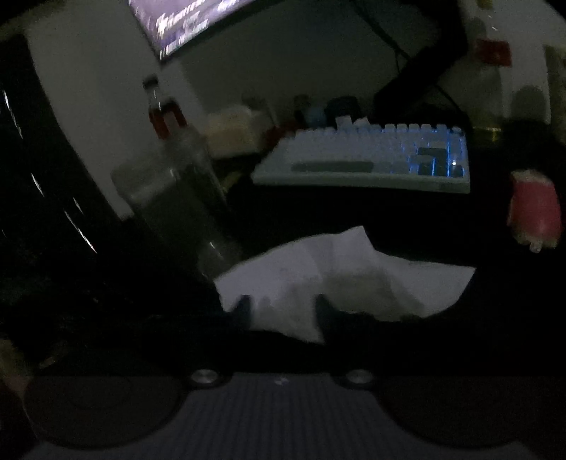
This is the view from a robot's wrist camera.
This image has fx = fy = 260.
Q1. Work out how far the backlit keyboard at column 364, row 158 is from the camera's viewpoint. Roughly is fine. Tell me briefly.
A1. 321 millimeters, roughly.

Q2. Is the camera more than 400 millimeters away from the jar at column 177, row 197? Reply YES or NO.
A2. NO

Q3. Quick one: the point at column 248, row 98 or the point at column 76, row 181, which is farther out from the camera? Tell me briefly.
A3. My answer is the point at column 76, row 181.

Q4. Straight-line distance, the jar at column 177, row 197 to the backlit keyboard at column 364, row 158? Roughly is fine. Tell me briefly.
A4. Roughly 235 millimeters.

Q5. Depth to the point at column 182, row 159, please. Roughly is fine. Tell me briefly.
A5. That's 193 millimeters.

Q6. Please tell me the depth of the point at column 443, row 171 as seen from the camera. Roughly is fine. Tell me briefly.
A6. It's about 255 millimeters away.

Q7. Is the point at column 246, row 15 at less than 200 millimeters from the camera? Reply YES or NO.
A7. NO

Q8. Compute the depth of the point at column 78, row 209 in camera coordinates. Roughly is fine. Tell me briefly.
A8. The point at column 78, row 209 sits about 1023 millimeters away.

